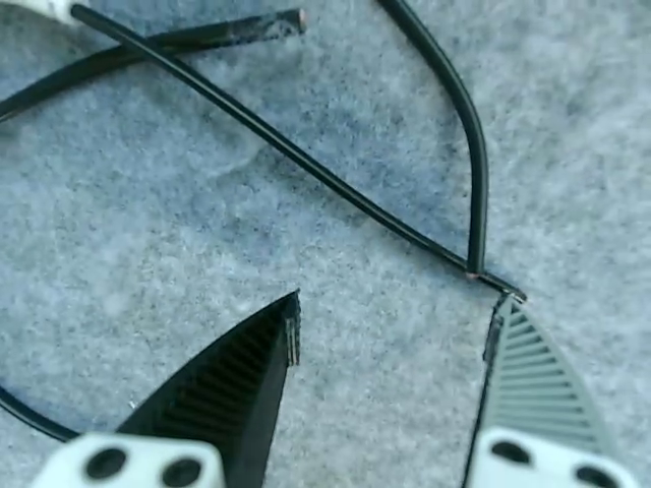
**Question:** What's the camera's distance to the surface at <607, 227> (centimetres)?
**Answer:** The surface at <607, 227> sits about 14.7 cm away.

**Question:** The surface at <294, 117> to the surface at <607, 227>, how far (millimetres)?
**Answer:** 105 mm or so.

